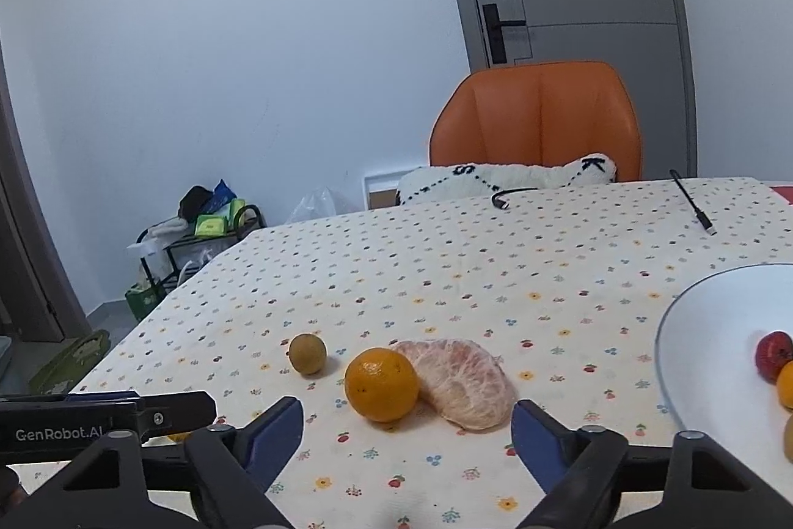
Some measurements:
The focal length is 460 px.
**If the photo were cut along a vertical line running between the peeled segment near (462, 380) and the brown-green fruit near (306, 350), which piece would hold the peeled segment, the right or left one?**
right

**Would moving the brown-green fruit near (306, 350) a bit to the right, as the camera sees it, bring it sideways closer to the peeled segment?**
yes

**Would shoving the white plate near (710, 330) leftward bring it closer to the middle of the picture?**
yes

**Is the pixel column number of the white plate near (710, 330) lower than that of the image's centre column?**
no

